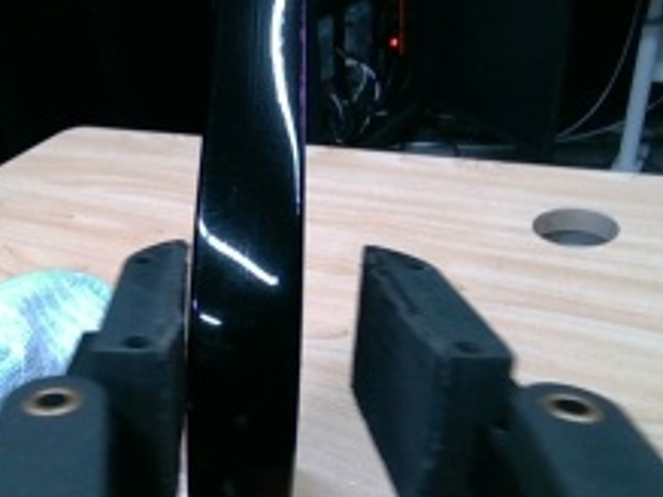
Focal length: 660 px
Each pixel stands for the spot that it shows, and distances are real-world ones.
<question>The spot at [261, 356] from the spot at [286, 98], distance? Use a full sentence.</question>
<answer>The estimated distance from the spot at [286, 98] to the spot at [261, 356] is 36 millimetres.</answer>
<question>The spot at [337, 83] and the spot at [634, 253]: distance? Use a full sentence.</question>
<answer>The vector from the spot at [337, 83] to the spot at [634, 253] has a length of 1463 millimetres.</answer>
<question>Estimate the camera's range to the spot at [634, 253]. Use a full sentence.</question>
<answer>The distance between the lens and the spot at [634, 253] is 421 millimetres.</answer>
